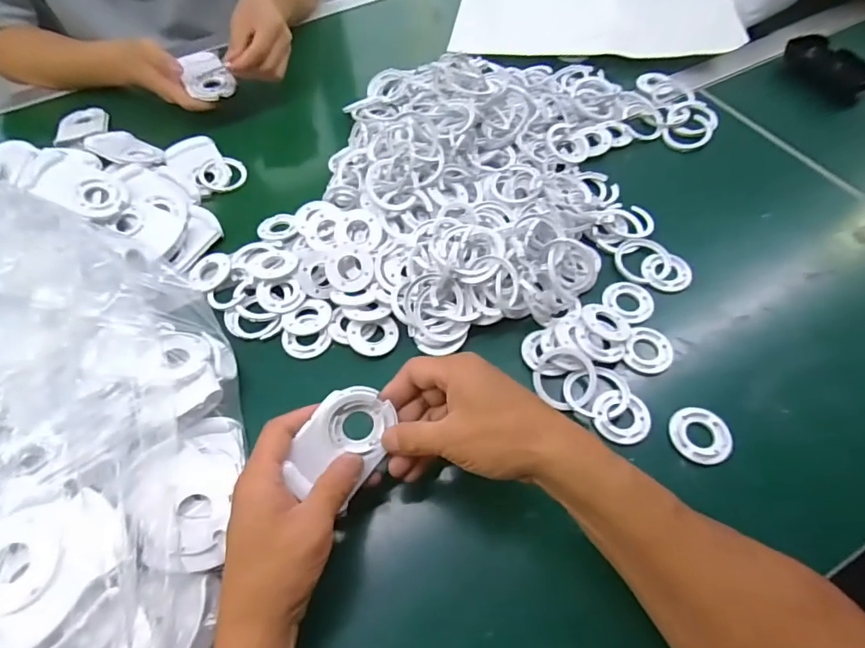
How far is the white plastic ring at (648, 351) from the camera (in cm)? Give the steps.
Edges: (623, 357), (673, 357)
Actual size ≈ 4.3 cm
Size in the image = 673 - 623 = 50 px
Focal length ≈ 500 px
Depth = focal length · actual size / size in the image = 500 · 4.3 / 50 = 43.0 cm
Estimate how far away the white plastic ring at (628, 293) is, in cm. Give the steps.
Edges: (608, 286), (651, 316)
Actual size ≈ 4.7 cm
Size in the image = √((651 - 608)² + (316 - 286)²) = 52 px
Depth = focal length · actual size / size in the image = 500 · 4.7 / 52 = 45.2 cm
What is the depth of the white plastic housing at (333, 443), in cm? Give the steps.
Edges: (379, 393), (297, 499)
Actual size ≈ 9.0 cm
Size in the image = √((379 - 297)² + (499 - 393)²) = 134 px
Depth = focal length · actual size / size in the image = 500 · 9.0 / 134 = 33.6 cm
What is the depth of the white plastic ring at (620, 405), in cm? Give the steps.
Edges: (592, 417), (650, 417)
Actual size ≈ 4.6 cm
Size in the image = 650 - 592 = 58 px
Depth = focal length · actual size / size in the image = 500 · 4.6 / 58 = 39.7 cm
